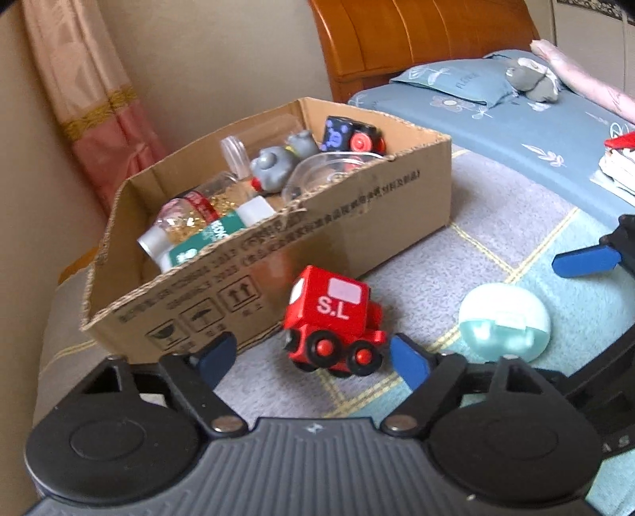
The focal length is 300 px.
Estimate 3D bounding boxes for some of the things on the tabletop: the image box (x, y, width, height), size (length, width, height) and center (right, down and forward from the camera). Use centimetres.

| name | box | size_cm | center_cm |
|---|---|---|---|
| red toy train | [283, 266, 104, 111] | [4.8, 4.5, 5.0] | [1.0, 4.0, 15.0] |

